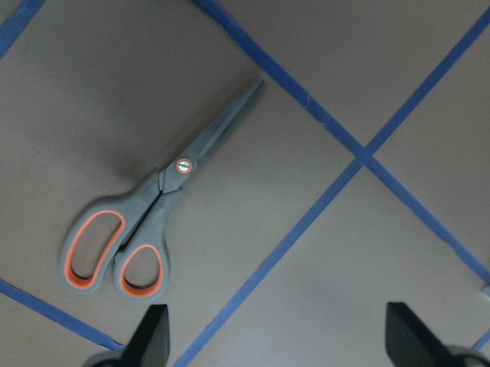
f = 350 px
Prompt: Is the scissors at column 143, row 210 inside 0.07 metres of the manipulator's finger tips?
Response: no

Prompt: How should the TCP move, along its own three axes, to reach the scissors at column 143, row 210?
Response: 0.085 metres left, 0.030 metres up, 0.091 metres forward

